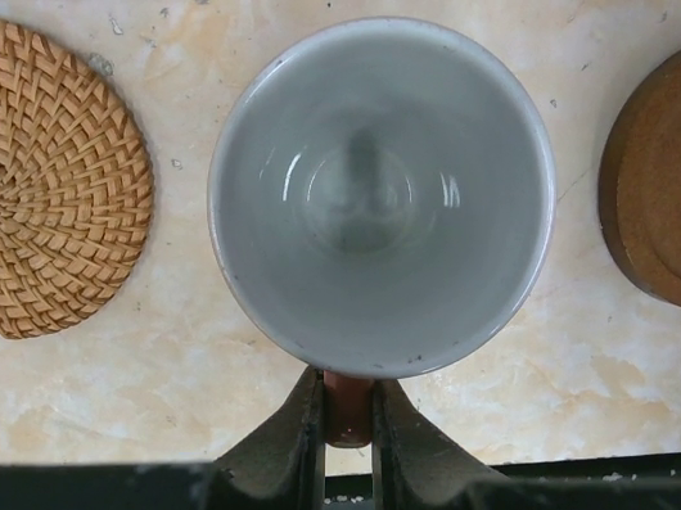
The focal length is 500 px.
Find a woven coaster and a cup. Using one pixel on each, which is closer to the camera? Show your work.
Woven coaster: pixel (41, 174), depth ~ 17.0 cm
Cup: pixel (382, 174), depth ~ 12.6 cm
Compare the depths: 12.6 < 17.0
Closer: cup
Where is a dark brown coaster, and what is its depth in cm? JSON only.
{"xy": [676, 167], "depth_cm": 19.2}
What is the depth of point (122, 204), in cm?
17.7
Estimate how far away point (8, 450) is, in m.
0.201
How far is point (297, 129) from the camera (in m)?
0.107
